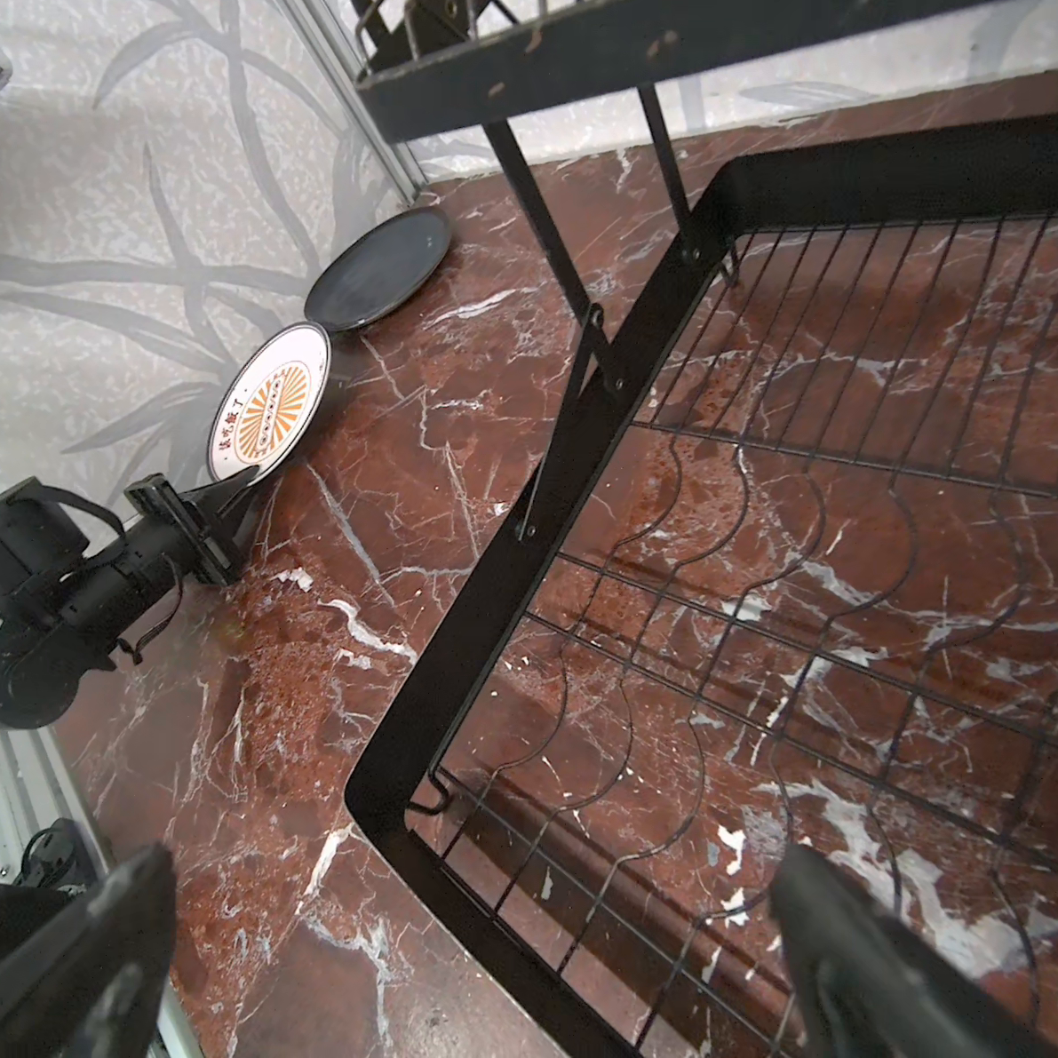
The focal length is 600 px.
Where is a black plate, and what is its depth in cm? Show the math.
Pixel: (392, 260)
Opposite edges: (316, 323), (447, 218)
Apparent span = √((447 - 316)² + (323 - 218)²) = 168 px
Physical span ≈ 18.2 cm
Distance from the camera = focal length · physical span / apparent span = 600 · 18.2 / 168 = 65.0 cm
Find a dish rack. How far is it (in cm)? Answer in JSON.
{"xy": [901, 593], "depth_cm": 26.9}
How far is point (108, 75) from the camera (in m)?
0.575
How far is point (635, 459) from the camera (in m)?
0.381
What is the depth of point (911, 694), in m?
0.249
